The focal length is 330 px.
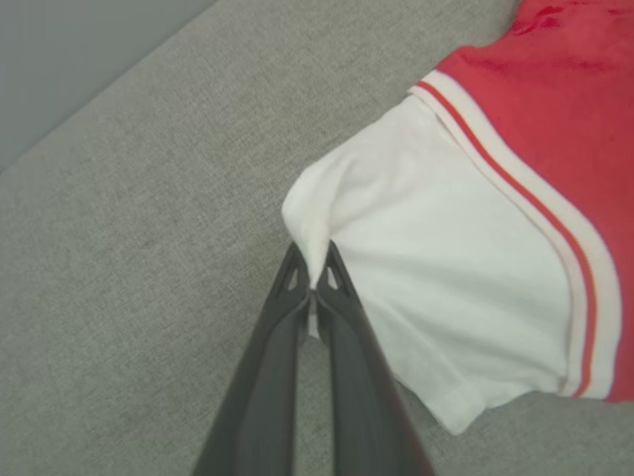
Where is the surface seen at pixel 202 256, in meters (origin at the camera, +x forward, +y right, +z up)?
(0.158, -0.057, -0.009)

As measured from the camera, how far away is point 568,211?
12.9 centimetres

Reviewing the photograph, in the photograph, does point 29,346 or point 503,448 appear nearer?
point 503,448

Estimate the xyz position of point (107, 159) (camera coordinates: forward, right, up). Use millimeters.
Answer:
(176, -121, 45)

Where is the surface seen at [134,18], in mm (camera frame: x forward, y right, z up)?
(348, -212, 255)

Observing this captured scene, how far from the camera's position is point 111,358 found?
15.7 centimetres

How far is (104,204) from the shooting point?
0.17m

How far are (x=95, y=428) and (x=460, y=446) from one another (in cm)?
17.3

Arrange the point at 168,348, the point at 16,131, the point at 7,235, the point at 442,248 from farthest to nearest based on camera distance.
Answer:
the point at 16,131
the point at 7,235
the point at 168,348
the point at 442,248

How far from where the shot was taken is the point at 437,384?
13.0cm

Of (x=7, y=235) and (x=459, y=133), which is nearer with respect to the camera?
(x=459, y=133)

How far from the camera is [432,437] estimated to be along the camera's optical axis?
14.0 centimetres

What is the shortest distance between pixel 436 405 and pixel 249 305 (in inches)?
3.52

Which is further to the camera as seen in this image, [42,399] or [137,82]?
[137,82]

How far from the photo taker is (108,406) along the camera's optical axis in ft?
0.51

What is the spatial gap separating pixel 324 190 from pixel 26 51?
0.41 metres

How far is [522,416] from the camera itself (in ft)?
0.45

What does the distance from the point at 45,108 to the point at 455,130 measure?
48.4 centimetres

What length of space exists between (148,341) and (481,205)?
0.538 feet

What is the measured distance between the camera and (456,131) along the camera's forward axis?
0.460ft

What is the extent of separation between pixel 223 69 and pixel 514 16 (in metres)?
0.15

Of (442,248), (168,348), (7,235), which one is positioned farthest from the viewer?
(7,235)

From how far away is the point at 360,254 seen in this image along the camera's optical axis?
0.12m
